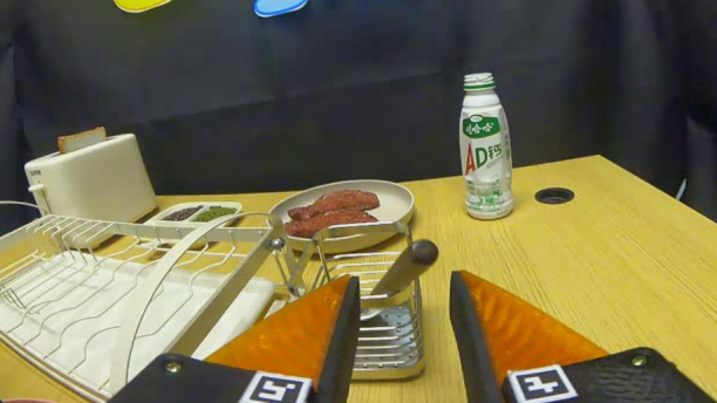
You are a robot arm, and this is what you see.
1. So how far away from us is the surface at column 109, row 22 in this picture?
65.1 centimeters
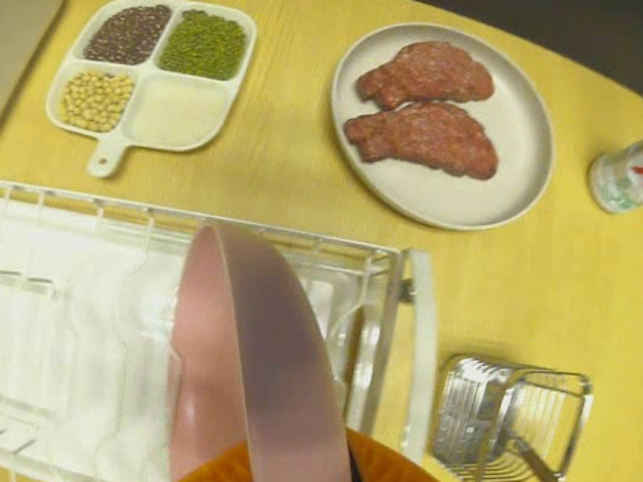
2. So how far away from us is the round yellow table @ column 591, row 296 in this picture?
36.3 centimeters
